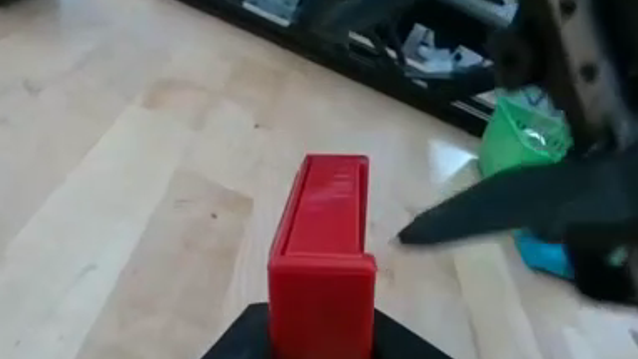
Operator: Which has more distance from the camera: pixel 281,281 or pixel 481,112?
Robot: pixel 481,112
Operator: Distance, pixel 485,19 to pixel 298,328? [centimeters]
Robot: 88.5 centimetres
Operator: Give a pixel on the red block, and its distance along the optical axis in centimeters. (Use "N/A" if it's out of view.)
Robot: 324,284, 7.4 centimetres
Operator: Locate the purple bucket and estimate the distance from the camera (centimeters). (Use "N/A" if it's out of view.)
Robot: N/A
